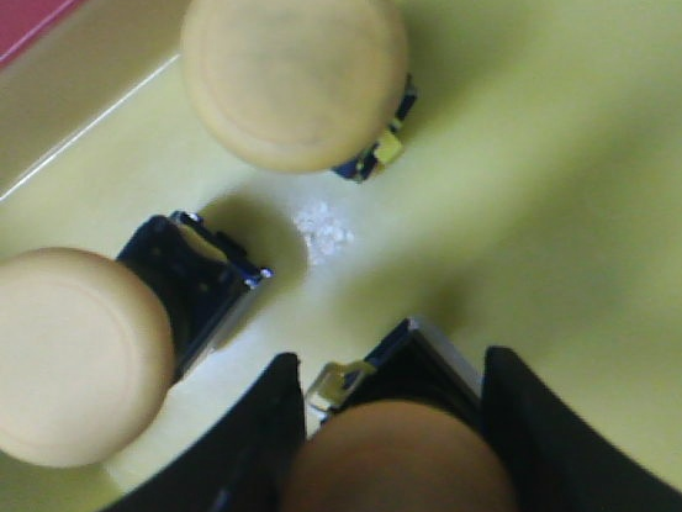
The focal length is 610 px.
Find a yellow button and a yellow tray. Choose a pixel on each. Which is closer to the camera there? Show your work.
Yellow button: at (294, 46), depth ≈ 10.3 cm
Yellow tray: at (580, 212), depth ≈ 17.6 cm
Depths: 10.3 < 17.6
Answer: yellow button
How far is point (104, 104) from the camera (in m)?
0.176
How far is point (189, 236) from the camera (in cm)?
14.9
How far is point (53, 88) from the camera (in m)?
0.161
